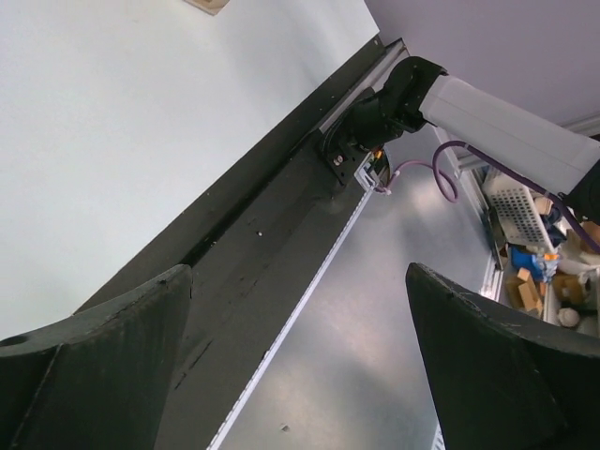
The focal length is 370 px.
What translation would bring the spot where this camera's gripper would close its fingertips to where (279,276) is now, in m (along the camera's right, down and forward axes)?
(-0.024, 0.036, 0.257)

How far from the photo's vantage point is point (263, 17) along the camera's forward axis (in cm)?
47.0

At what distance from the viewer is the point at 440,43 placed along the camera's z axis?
2.313 ft

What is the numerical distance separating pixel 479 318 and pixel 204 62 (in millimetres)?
393

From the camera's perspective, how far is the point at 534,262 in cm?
337.9

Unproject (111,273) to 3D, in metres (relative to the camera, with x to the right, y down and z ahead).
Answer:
(-0.154, 0.037, 0.292)

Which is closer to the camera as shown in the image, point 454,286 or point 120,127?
point 454,286

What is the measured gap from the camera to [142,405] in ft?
0.33

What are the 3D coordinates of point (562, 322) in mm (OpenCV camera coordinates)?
(2964, 1075, 4135)

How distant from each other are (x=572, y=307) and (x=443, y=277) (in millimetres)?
5179

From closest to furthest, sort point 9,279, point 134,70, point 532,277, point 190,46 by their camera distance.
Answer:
point 9,279
point 134,70
point 190,46
point 532,277

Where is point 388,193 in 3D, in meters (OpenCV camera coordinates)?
(0.138, -0.055, 0.590)

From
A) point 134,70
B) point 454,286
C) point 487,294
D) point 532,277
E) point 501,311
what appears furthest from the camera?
point 532,277

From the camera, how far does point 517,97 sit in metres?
0.71

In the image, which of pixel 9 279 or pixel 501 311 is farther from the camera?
pixel 9 279

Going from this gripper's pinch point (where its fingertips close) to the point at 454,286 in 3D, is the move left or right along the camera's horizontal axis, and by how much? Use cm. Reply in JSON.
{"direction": "right", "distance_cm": 4.9}

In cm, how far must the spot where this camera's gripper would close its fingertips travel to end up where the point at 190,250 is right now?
22.2

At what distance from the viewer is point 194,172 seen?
0.36m

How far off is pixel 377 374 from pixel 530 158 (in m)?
0.33

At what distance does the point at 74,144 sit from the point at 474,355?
1.037ft

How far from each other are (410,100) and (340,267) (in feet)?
0.74

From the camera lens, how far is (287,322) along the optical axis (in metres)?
0.40

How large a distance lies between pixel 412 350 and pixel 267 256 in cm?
30.8

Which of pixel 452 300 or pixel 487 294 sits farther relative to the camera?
pixel 487 294

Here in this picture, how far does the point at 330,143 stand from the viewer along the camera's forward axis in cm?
49.6

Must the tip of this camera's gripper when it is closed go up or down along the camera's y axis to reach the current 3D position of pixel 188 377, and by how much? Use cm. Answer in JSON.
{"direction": "down", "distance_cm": 11.2}

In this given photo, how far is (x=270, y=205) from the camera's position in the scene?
0.42 metres
